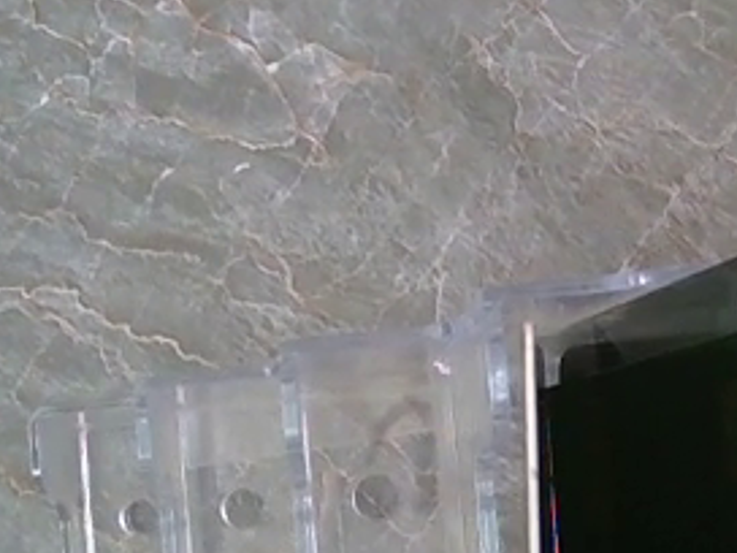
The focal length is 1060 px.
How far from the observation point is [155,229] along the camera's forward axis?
211 mm

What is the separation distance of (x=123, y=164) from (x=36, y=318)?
0.033 metres

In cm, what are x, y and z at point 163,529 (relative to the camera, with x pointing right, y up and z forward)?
(-3.7, -4.7, 20.0)

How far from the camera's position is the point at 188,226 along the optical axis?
0.210m

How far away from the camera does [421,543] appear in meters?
0.193

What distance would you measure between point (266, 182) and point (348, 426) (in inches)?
1.93

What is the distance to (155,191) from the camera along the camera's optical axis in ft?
0.697

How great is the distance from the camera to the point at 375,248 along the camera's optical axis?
20.4 cm

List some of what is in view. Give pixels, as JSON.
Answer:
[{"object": "thin credit card", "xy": [540, 540]}]

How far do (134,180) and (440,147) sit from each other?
0.058 meters

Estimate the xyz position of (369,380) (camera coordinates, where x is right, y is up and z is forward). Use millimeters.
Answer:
(1, -20, 200)

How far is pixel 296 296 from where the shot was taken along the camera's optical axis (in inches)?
8.07

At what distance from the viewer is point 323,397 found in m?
0.201

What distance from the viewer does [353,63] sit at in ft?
0.695

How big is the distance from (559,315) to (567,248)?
0.043 feet
